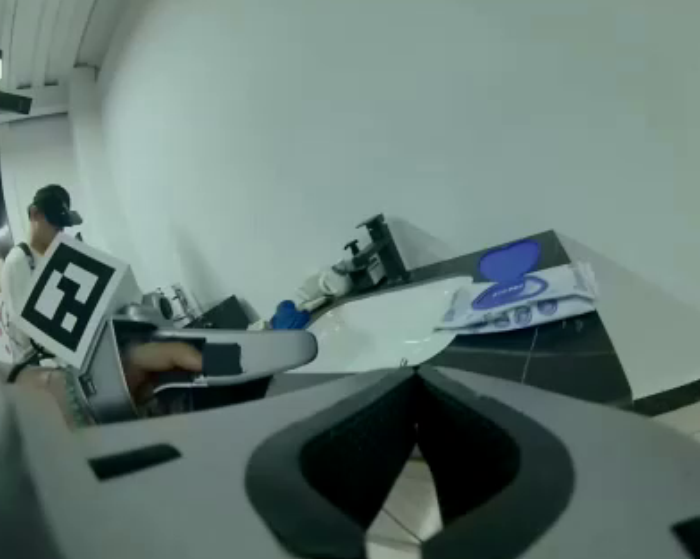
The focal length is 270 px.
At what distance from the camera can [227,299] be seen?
1.166 meters

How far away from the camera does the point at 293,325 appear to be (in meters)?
0.707

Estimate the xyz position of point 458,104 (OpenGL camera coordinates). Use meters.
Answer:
(0.226, 0.390, -0.488)

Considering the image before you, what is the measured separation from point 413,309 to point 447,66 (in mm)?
586

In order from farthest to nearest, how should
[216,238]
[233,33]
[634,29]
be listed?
1. [216,238]
2. [233,33]
3. [634,29]

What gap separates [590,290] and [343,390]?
1.068 ft

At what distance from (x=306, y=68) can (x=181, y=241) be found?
104.2 cm

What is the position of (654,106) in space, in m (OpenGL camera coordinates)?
(0.621, 0.353, -0.261)

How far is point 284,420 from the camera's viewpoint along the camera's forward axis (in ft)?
0.244

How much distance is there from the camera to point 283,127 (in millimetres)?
737

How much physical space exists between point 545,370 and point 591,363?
0.160ft

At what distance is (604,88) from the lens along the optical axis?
1.016 ft

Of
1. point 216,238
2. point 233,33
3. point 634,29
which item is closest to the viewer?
point 634,29

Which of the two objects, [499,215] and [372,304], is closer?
[499,215]

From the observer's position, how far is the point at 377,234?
666mm

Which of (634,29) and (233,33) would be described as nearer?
(634,29)

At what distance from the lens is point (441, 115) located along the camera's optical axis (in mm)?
516

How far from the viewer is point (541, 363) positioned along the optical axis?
239mm

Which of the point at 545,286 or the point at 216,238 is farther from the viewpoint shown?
the point at 216,238

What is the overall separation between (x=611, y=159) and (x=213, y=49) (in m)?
1.271

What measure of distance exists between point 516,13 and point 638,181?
1.541ft

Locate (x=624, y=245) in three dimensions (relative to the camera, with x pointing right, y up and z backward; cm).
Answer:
(61.9, 5.8, -41.5)

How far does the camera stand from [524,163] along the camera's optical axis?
1.546 ft
